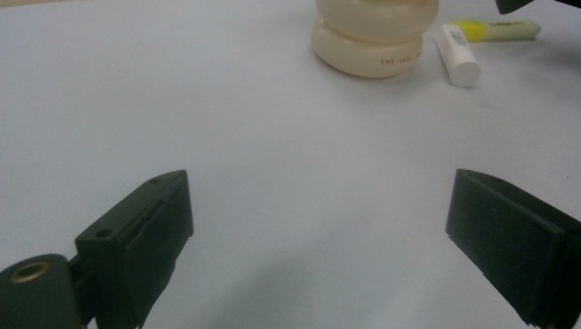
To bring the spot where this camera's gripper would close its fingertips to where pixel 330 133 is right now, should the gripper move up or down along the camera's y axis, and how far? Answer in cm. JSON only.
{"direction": "up", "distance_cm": 3.0}

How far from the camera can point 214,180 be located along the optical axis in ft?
0.584

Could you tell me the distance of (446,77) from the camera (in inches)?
10.96

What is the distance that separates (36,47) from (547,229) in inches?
13.97

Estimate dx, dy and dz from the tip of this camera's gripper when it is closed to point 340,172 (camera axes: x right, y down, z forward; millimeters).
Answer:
(22, -3, 77)

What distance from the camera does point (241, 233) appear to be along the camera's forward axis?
0.156 m

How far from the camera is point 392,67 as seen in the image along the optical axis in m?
0.249

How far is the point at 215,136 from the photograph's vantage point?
0.664ft

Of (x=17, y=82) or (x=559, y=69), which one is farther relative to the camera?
(x=559, y=69)

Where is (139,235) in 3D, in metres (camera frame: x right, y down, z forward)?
(-0.033, 0.015, 0.064)

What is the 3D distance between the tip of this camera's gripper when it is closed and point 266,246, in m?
0.057

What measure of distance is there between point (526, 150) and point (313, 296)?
0.646 feet

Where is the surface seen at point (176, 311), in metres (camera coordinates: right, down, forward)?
(-0.050, 0.064, 0.130)

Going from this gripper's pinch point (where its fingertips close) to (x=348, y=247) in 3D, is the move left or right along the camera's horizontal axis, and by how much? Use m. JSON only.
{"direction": "right", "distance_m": 0.021}

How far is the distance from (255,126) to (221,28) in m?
0.156

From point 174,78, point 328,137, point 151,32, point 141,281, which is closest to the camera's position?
point 141,281

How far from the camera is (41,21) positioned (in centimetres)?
28.5

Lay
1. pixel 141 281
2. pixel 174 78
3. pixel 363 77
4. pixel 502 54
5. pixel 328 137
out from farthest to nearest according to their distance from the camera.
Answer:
pixel 502 54, pixel 363 77, pixel 174 78, pixel 328 137, pixel 141 281

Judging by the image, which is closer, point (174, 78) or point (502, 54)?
point (174, 78)

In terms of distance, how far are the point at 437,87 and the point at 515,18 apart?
24.9cm

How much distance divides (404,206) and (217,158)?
0.390 feet

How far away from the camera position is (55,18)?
0.291 m

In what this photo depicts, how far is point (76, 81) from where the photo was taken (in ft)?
0.752

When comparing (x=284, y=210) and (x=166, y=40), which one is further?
(x=166, y=40)

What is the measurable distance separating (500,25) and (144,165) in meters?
0.398

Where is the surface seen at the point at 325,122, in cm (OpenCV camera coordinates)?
(2.6, -3.1, 22.1)

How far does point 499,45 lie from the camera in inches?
13.21
